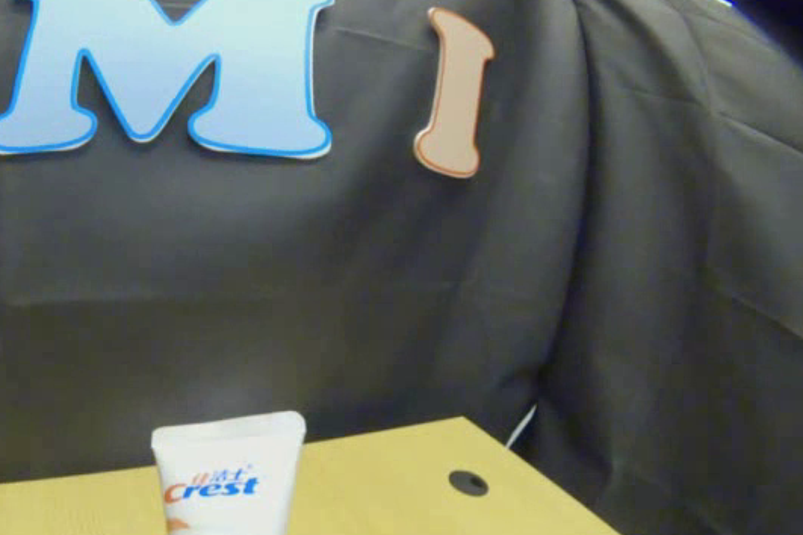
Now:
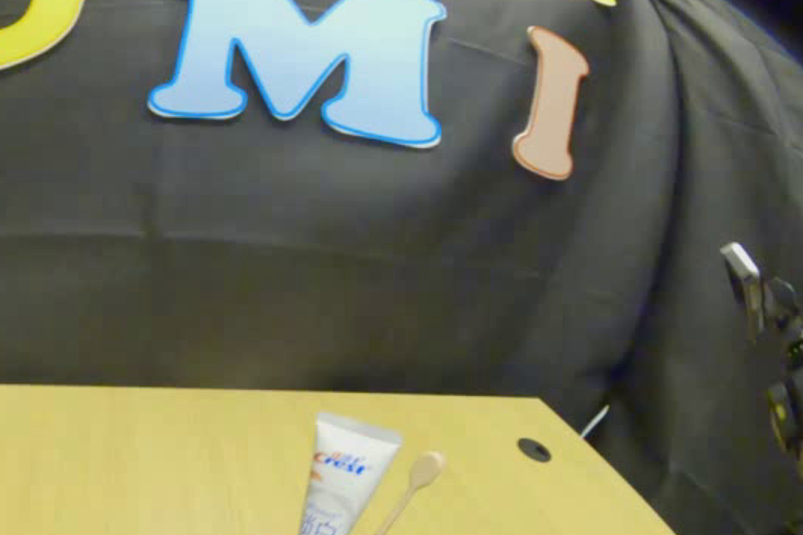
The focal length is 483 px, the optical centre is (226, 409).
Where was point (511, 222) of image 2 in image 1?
[415, 233]
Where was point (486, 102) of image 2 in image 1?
[382, 97]
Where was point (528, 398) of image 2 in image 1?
[451, 419]
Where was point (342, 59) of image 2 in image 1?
[211, 62]
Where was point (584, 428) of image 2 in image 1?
[510, 436]
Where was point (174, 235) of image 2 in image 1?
[23, 295]
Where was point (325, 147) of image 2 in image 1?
[195, 170]
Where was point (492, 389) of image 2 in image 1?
[409, 417]
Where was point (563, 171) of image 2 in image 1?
[470, 167]
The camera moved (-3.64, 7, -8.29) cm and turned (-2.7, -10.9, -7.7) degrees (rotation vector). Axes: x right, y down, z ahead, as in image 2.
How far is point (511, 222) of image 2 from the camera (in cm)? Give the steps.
In image 1: (415, 233)
Lens distortion: too large to triangulate
Depth by eye ≈ 60.3 cm
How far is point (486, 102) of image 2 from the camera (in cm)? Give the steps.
In image 1: (382, 97)
Lens distortion: too large to triangulate
Depth by eye ≈ 49.0 cm
